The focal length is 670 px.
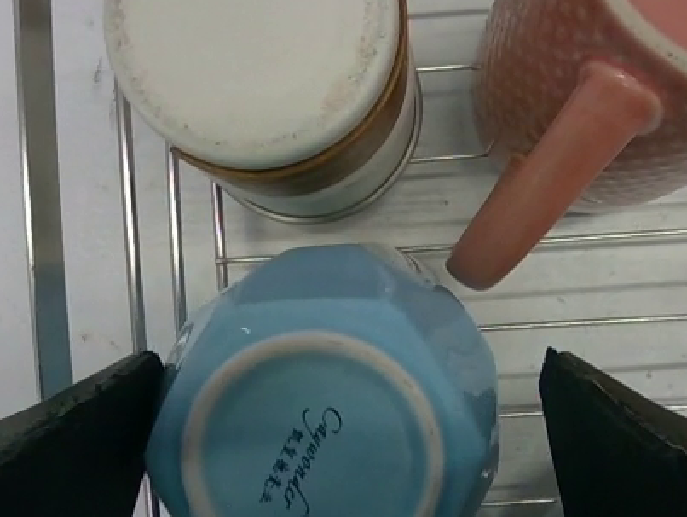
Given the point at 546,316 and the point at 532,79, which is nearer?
the point at 532,79

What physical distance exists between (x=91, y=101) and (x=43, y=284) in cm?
13.2

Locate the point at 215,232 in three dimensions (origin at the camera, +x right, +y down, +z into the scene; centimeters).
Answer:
(-4.8, -0.9, 25.4)

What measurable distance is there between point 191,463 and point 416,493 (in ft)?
0.133

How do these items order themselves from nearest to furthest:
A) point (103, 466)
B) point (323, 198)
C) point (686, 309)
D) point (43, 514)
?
point (43, 514)
point (103, 466)
point (323, 198)
point (686, 309)

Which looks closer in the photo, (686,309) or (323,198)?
(323,198)

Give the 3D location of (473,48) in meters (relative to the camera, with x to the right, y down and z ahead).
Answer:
(0.049, -0.078, 0.250)

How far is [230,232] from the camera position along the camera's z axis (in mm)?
255

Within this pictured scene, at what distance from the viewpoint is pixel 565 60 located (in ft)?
0.454

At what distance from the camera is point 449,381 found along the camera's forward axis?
11.7 cm

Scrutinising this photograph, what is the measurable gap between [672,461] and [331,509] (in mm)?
58

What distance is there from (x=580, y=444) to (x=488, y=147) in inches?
4.33

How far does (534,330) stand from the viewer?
245mm

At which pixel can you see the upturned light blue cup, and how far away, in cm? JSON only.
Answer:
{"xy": [312, 458], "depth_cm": 11.7}

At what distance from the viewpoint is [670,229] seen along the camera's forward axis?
24.2 cm

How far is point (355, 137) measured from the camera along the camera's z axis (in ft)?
0.492

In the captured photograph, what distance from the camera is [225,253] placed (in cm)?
25.5

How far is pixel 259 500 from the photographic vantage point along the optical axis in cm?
11.7
